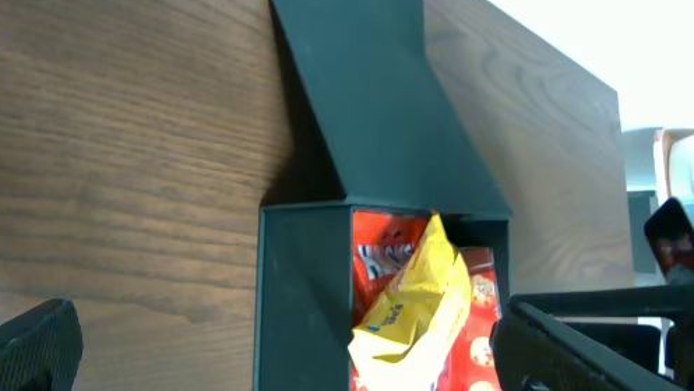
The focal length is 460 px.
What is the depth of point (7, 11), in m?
0.226
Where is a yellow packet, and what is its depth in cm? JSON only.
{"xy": [407, 331], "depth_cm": 24.5}
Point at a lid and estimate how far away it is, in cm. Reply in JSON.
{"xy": [347, 2], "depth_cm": 39.1}
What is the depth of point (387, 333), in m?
0.245
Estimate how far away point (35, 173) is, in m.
0.227
